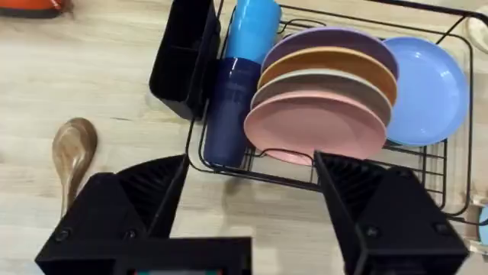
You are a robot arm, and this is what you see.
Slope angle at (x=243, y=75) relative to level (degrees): 7
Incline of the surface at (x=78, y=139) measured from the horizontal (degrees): 9
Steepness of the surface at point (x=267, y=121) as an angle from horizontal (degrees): 66
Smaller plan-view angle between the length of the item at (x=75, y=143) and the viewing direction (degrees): 2
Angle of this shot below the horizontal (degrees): 78
